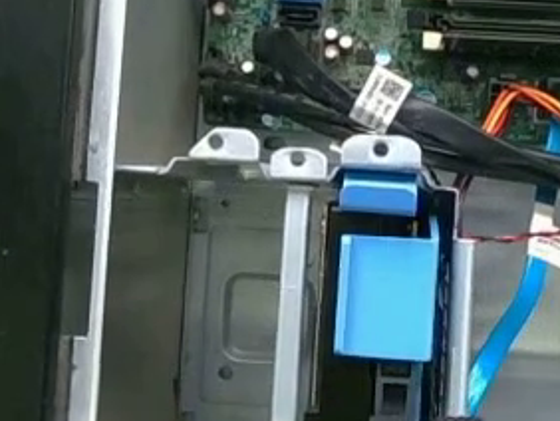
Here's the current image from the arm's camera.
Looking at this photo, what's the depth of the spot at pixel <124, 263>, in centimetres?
25.5 centimetres
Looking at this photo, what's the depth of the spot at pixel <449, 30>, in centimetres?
29.2 centimetres
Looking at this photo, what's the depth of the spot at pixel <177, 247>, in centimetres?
31.6 centimetres
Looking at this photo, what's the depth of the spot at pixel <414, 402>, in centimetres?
17.3 centimetres
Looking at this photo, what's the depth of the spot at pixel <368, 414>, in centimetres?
17.7 centimetres
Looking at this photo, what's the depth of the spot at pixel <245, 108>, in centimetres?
30.3 centimetres
